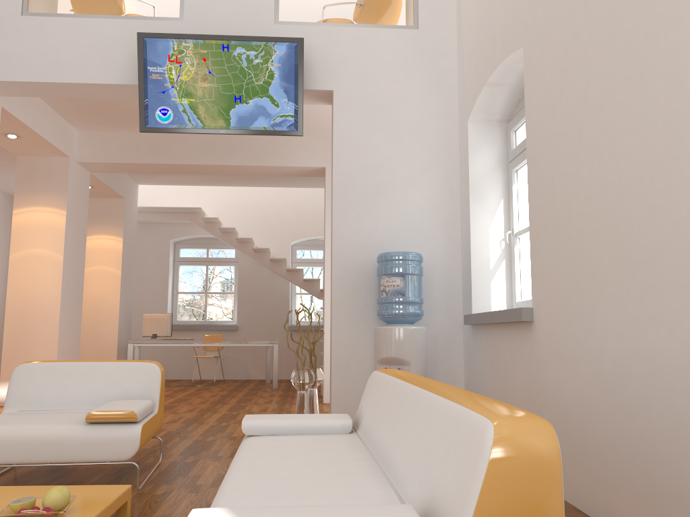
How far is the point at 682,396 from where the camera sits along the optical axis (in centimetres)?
210

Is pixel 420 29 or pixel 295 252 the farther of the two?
pixel 295 252

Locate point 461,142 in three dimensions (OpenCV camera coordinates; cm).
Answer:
(102, -101, 521)

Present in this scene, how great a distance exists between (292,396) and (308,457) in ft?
19.5

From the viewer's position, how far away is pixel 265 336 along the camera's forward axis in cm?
1131

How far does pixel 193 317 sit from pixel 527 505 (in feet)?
41.6

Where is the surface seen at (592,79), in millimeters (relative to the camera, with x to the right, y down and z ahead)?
(1160, -841, 2800)

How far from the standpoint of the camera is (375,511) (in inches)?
54.7

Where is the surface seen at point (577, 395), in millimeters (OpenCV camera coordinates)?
(1135, 670, 2921)

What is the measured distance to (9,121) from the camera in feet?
20.1

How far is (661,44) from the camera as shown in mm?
2252

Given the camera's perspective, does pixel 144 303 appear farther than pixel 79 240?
Yes

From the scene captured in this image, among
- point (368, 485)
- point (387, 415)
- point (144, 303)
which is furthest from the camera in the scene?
point (144, 303)

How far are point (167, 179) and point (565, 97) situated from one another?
7971 mm

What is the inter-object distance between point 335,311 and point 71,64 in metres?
3.13

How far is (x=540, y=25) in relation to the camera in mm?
3443

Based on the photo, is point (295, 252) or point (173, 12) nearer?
point (173, 12)

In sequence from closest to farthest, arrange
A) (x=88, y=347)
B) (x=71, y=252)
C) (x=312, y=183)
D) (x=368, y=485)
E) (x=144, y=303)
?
1. (x=368, y=485)
2. (x=71, y=252)
3. (x=88, y=347)
4. (x=312, y=183)
5. (x=144, y=303)

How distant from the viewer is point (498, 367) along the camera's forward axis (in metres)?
4.12

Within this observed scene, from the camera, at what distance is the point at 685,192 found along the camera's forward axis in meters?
2.10

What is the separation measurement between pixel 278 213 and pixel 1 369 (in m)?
5.79

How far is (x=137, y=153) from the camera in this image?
299 inches

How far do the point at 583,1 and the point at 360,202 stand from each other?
103 inches
